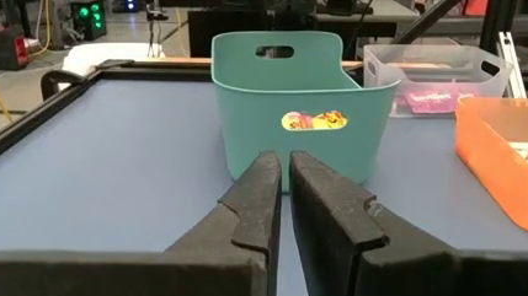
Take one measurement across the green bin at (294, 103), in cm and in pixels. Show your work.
True size ≈ 16.0 cm
Edge pixels: (219, 112), (390, 109)
Apparent size = sqrt((390 - 219)^2 + (112 - 109)^2) = 171 px
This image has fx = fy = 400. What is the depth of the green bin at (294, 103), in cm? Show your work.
Depth = focal length * true size / apparent size = 400 * 16.0 / 171 = 37.4 cm
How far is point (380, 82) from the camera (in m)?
0.600
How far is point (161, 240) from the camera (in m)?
0.346
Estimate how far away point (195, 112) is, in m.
0.624
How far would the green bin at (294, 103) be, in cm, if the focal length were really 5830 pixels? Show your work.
Depth = focal length * true size / apparent size = 5830 * 16.0 / 171 = 545.5 cm
